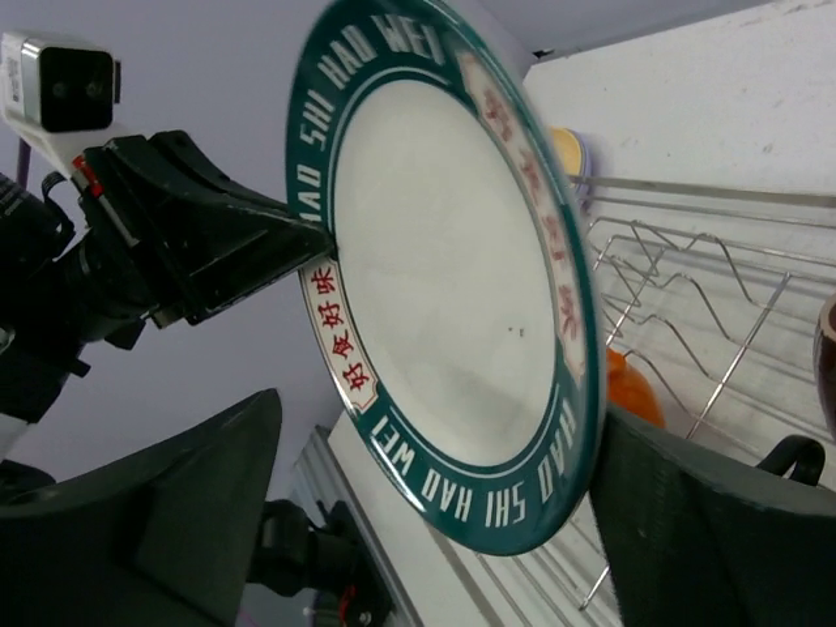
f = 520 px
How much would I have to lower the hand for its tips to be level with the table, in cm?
I'd estimate 28.8 cm.
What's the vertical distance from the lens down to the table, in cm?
The camera is at 36.8 cm.
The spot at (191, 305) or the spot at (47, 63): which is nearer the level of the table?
The spot at (191, 305) is lower.
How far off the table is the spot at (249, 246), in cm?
It's 32.4 cm up.
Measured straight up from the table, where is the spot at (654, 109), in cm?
It's 0.0 cm up.
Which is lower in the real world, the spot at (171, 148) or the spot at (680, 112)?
The spot at (680, 112) is lower.
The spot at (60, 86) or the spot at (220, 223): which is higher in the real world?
It's the spot at (60, 86).
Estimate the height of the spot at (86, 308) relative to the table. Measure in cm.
Its height is 37.9 cm.
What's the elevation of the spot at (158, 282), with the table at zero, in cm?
Its height is 35.3 cm.
